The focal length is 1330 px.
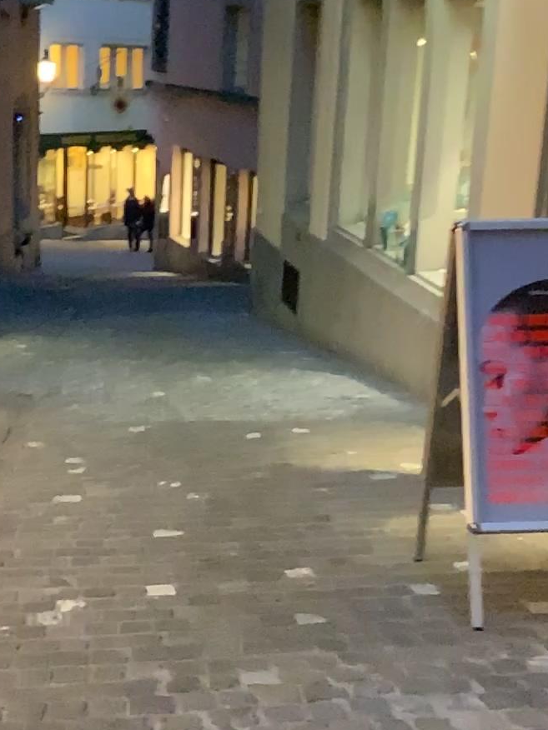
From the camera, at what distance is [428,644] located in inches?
139

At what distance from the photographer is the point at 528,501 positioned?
12.2ft

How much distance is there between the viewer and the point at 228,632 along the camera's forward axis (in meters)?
3.61

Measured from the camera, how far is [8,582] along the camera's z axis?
13.2ft

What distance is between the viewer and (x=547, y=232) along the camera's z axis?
3904 mm

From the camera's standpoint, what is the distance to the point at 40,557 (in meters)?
4.26

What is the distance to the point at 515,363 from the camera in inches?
149
